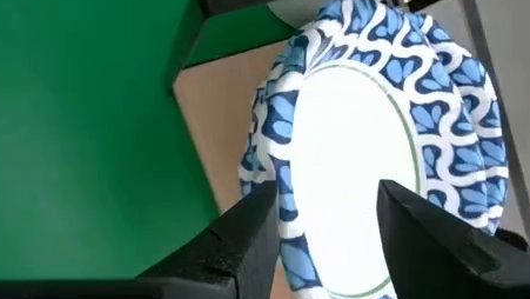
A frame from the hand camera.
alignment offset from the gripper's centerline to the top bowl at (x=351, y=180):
1.6 cm right, 3.7 cm down
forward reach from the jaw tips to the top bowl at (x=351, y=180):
9.2 cm
